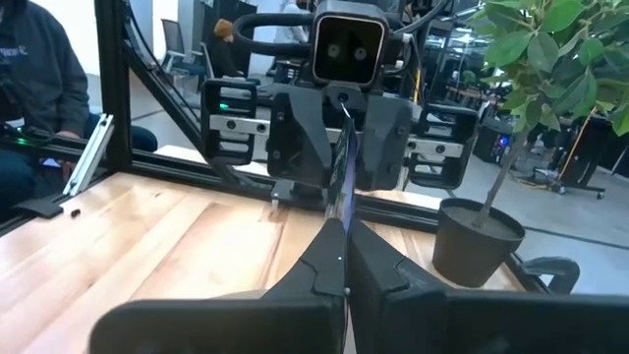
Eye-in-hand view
<question>Compute the depth of the point at column 292, row 132 in camera coordinates. I need it in inches.</question>
<answer>7.7 inches</answer>
<question>Tell me the distance from the viewpoint to the point at column 292, row 120. I need it in inches.</question>
<answer>7.5 inches</answer>
<question>Find the distance between the point at column 186, row 37 and the camera. I need it in inches.</question>
<answer>165.4 inches</answer>
<question>What's the range from the camera to the point at column 297, row 286? I need it in inches.</question>
<answer>2.4 inches</answer>
<question>Looking at this photo, what's the depth of the point at column 514, row 51? I need it in inches.</question>
<answer>13.5 inches</answer>
<question>Would the point at column 184, row 158 be more than 20 inches from the camera in this shot? True or false?</question>
<answer>True</answer>
<question>How far into the scene is the point at column 376, row 207, counting from the camera? I need it in inches.</question>
<answer>24.2 inches</answer>
